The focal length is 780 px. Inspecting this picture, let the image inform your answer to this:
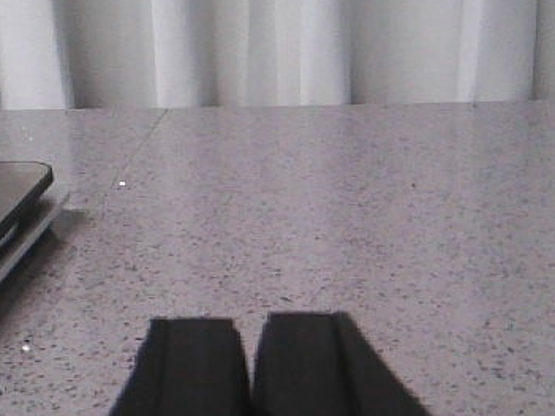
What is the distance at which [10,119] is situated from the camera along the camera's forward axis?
27.83 inches

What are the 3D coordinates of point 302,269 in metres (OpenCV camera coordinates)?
(0.013, 0.032, 0.413)

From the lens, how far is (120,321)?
36.3 centimetres

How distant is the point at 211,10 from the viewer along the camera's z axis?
0.723 meters

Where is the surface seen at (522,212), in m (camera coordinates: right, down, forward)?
(0.147, 0.002, 0.480)

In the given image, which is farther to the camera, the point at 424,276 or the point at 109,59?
the point at 109,59

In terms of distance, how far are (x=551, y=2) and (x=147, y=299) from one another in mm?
498

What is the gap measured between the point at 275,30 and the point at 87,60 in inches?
7.37

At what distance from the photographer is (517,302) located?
1.240 ft

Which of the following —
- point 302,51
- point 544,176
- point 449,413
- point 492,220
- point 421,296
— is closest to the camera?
point 449,413

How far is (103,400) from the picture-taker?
1.012ft

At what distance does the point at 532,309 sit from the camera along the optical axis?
0.373m

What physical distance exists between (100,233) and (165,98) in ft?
0.996

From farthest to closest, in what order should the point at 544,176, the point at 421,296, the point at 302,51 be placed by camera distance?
1. the point at 302,51
2. the point at 544,176
3. the point at 421,296

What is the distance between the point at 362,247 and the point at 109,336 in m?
0.153

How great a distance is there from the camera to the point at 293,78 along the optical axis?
73.3cm

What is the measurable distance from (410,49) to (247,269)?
0.386 m

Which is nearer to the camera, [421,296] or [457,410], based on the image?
[457,410]

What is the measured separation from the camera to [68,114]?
0.721 m

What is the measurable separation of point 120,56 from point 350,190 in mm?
335

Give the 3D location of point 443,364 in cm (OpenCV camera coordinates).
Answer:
(6.8, 6.4, 33.1)

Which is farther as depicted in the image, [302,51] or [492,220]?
[302,51]

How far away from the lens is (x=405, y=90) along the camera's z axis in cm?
73.9
